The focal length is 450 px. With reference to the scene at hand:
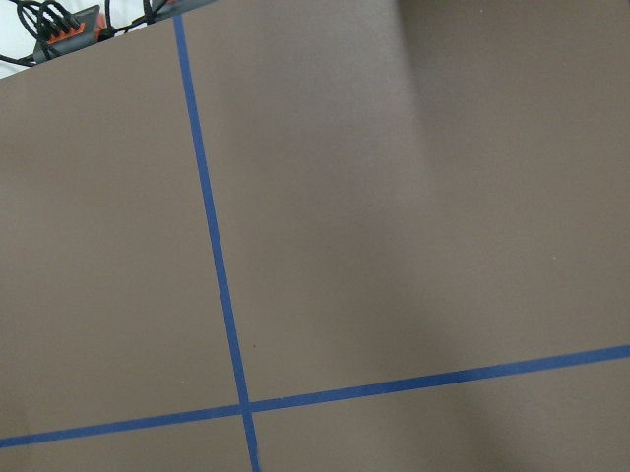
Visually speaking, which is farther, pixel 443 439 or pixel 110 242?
pixel 110 242

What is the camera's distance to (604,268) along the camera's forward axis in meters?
0.373

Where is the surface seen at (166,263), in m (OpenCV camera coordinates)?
(-0.151, 0.029, 0.462)

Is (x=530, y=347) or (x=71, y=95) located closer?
(x=530, y=347)

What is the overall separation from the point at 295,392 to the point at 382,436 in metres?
0.087

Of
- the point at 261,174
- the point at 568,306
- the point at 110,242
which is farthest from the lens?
the point at 110,242

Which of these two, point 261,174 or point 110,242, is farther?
point 110,242

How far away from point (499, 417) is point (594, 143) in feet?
0.805

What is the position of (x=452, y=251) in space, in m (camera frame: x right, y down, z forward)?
(0.121, 0.015, 0.400)

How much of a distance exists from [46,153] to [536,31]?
0.506 metres

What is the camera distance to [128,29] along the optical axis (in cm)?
57.2

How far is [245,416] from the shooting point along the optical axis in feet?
1.437

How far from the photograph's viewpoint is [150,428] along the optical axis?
0.460 metres

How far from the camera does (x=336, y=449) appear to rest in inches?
16.45

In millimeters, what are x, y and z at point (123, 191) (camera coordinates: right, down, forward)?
(-201, -45, 476)

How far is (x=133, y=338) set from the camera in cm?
46.7

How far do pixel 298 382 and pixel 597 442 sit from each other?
25.5 centimetres

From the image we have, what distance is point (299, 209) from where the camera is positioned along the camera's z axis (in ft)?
1.418

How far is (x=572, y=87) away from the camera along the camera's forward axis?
0.384 meters

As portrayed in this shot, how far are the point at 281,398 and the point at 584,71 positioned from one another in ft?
1.297

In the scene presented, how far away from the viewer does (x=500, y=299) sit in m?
0.390

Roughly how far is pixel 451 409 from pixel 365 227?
0.579 ft

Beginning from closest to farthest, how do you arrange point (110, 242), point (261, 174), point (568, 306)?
point (568, 306) < point (261, 174) < point (110, 242)
